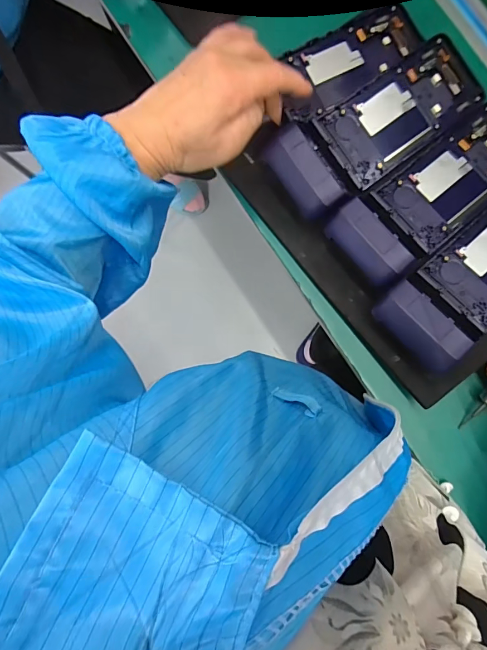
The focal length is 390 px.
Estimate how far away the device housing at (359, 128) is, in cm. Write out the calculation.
Edges: (281, 185), (471, 73)
True span ≈ 20.7 cm
Apparent span = √((471 - 281)² + (185 - 73)²) = 221 px
Distance from the camera = focal length · true span / apparent span = 390 · 20.7 / 221 = 36.5 cm
